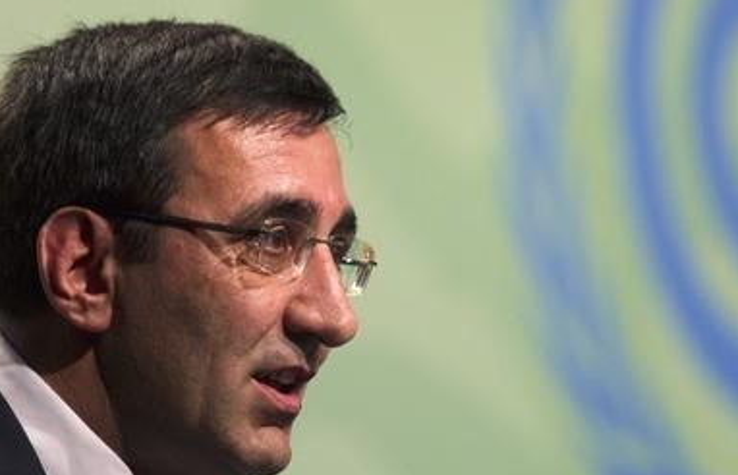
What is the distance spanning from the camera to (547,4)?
7.09 meters

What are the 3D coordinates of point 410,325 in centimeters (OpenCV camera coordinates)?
(6, 12, 658)

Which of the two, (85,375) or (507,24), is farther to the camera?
(507,24)

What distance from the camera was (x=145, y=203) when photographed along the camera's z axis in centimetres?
464

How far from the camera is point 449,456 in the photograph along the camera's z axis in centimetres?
662

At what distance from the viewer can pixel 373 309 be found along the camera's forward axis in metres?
6.50

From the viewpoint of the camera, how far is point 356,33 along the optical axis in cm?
656

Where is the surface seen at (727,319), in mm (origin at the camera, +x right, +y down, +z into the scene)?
(580, 133, 7563)

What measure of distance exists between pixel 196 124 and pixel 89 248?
163 mm

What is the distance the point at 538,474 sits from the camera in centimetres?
687

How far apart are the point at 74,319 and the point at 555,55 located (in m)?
2.53

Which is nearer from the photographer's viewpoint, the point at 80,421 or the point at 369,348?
the point at 80,421

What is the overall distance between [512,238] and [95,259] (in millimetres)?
2248

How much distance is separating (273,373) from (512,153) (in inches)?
88.7

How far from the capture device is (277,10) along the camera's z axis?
6.35 meters

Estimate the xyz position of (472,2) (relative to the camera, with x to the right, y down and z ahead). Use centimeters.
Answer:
(15, -34, 687)

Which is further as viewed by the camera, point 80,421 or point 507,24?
point 507,24

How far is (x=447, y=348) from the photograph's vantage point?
6657mm

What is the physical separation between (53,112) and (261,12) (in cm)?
161

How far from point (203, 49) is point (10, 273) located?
0.30 m

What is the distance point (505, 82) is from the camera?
694cm
